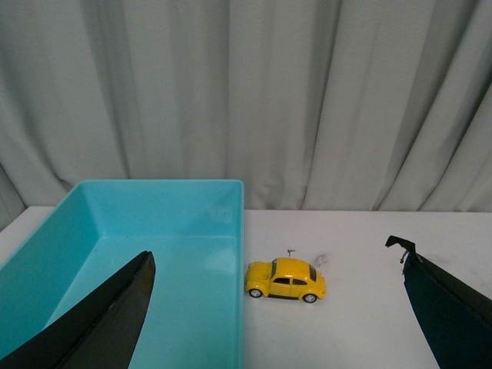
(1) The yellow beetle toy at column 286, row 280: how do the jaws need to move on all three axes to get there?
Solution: The fingertips need to go 42 millimetres right, 219 millimetres down and 196 millimetres forward.
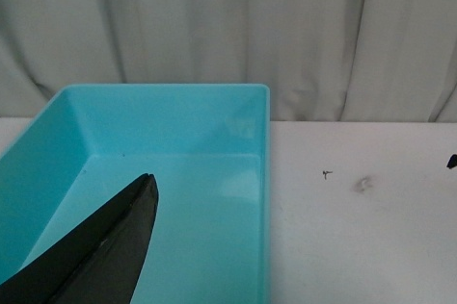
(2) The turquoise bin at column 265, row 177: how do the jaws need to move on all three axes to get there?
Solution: The fingertips need to go 14 millimetres left, 157 millimetres down and 175 millimetres forward.
